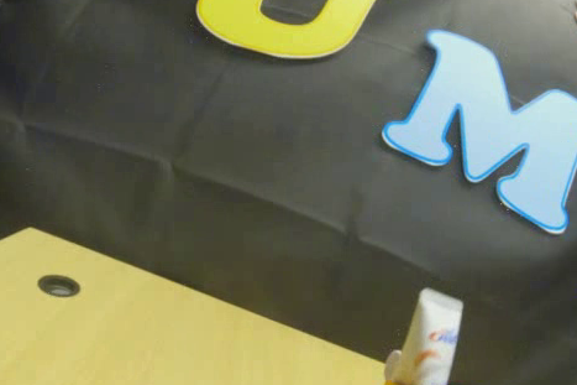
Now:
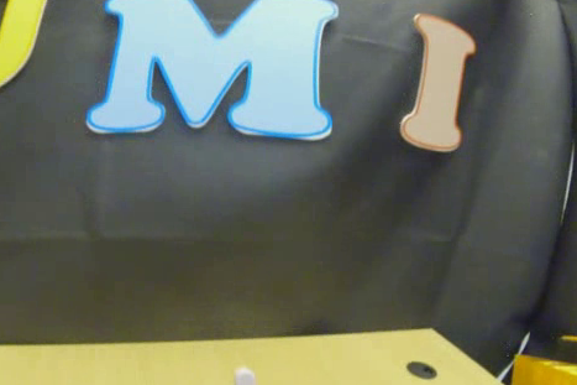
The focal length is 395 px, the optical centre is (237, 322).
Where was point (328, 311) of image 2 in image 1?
[484, 371]
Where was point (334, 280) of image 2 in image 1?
[502, 347]
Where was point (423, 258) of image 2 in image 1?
[568, 354]
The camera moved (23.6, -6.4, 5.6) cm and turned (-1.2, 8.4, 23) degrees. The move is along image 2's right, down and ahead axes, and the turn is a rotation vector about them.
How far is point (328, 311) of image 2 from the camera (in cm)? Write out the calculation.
Match in image 1: (484, 371)
Lens distortion: too large to triangulate
Estimated depth: about 69.3 cm
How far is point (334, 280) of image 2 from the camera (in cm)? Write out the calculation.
Match in image 1: (502, 347)
Lens distortion: too large to triangulate
Estimated depth: about 66.8 cm
